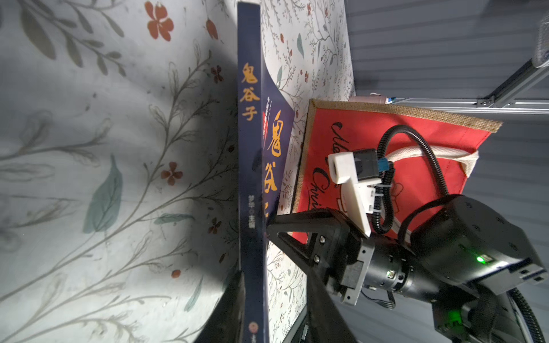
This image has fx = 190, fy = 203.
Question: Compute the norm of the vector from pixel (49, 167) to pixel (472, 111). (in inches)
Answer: 40 inches

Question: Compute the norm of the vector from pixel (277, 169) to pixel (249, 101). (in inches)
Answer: 4 inches

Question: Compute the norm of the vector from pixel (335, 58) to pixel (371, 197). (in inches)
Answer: 14 inches

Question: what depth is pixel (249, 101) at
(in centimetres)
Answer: 12 centimetres

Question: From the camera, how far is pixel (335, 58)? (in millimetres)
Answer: 437 millimetres

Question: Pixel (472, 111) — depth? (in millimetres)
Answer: 681 millimetres

